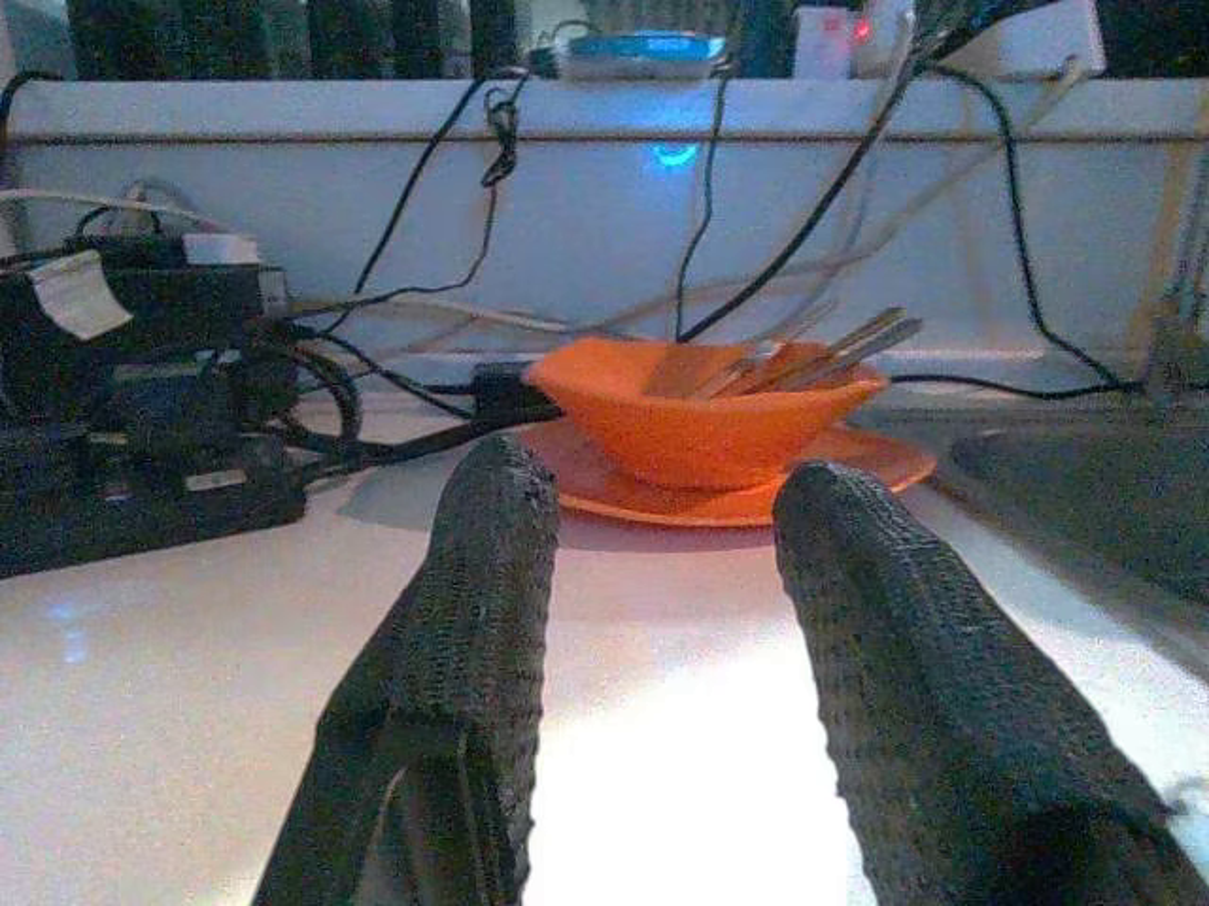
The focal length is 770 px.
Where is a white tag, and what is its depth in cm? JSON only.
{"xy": [78, 291], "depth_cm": 45.6}
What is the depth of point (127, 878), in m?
0.175
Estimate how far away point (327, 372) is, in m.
0.436
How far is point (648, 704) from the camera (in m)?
0.231
